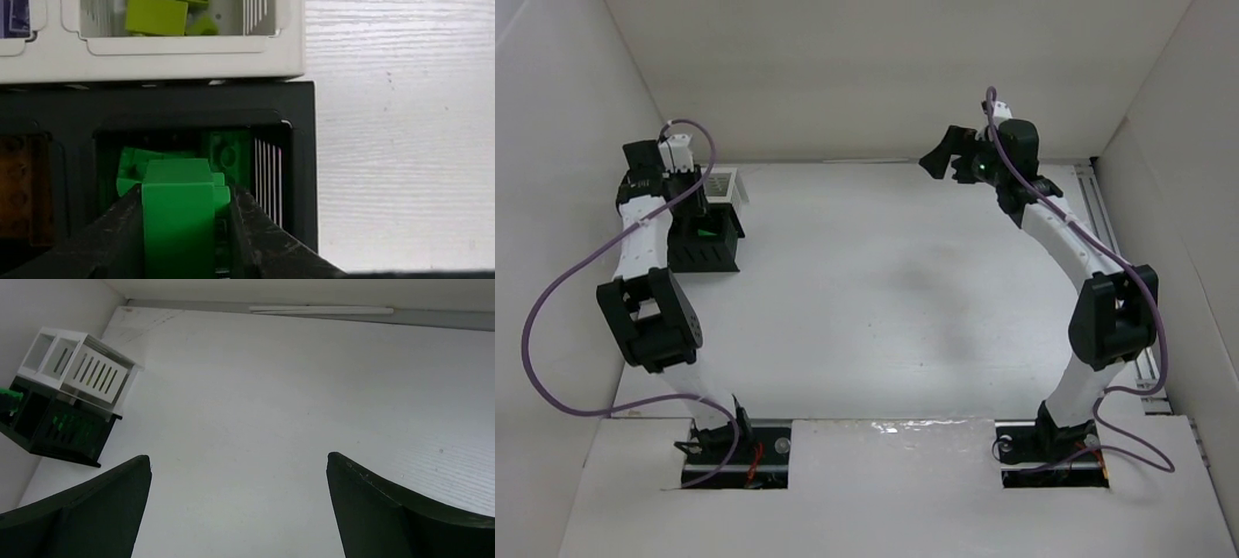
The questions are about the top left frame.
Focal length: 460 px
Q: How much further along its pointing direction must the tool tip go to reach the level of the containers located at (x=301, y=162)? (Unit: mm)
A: 26 mm.
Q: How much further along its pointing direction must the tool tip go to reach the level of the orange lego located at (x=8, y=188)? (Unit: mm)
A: 67 mm.
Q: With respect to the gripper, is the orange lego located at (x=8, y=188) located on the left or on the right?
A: Left.
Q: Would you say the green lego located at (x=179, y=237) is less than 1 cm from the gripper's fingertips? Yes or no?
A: No.
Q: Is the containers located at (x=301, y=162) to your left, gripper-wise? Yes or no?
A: No.
